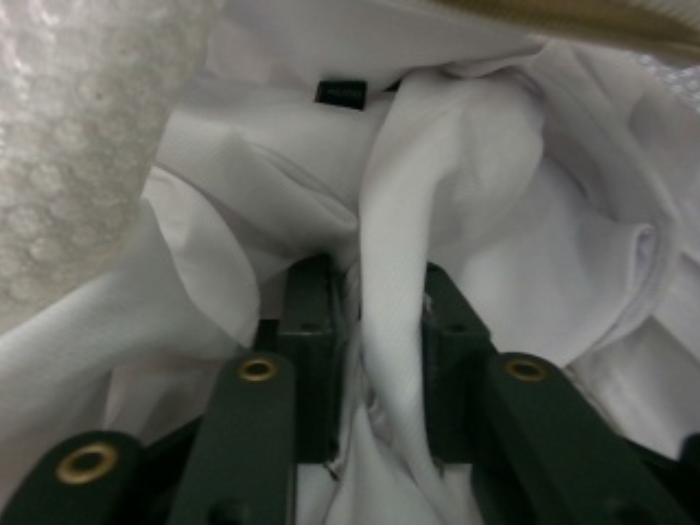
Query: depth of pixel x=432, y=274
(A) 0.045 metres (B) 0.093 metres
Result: B
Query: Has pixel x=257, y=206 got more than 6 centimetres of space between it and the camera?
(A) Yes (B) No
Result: A
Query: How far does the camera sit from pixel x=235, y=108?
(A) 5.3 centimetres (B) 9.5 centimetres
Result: B
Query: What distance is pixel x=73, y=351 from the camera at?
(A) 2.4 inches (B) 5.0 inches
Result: A
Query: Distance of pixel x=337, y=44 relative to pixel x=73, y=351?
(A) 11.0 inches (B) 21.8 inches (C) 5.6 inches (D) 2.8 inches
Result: D
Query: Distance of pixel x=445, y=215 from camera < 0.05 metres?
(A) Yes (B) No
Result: B
